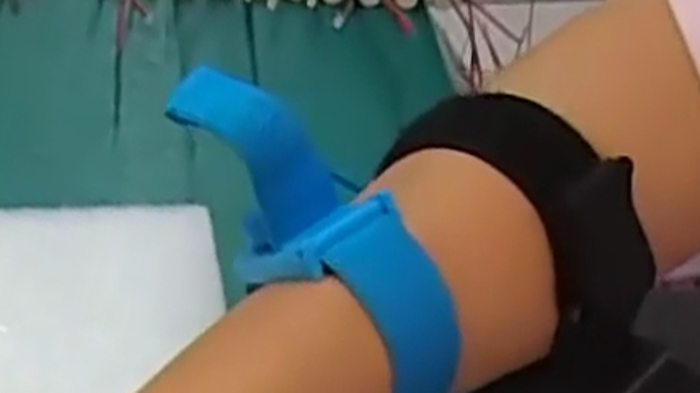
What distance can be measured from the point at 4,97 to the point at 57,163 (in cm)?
4.7

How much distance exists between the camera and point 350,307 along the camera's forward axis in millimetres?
214

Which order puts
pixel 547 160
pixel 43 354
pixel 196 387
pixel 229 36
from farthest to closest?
pixel 229 36 → pixel 43 354 → pixel 547 160 → pixel 196 387

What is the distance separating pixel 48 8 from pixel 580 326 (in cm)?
29.6

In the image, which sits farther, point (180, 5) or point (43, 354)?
point (180, 5)

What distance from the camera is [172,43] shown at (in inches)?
17.82

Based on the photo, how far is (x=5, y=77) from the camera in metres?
0.438

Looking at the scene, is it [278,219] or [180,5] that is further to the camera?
[180,5]

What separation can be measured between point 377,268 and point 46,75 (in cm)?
25.7

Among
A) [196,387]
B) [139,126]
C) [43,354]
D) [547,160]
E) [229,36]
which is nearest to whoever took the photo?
[196,387]

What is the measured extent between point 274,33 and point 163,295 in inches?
6.80

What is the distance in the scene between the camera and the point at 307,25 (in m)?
0.471

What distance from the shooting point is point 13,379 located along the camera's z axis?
0.965ft

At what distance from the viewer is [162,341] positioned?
31.2 centimetres

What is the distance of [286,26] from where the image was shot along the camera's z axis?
47.0cm

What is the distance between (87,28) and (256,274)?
25.1 cm

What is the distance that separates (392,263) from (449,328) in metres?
0.018

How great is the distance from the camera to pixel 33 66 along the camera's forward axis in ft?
1.447

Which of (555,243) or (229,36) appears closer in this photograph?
(555,243)

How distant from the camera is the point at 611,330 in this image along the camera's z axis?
0.820 feet

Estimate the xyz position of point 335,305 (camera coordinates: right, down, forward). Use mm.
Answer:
(-3, 20, 214)

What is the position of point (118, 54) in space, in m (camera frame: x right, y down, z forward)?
(-0.089, -0.054, 0.440)

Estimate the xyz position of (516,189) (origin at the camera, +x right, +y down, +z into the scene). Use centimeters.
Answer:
(3.4, -0.1, 24.0)
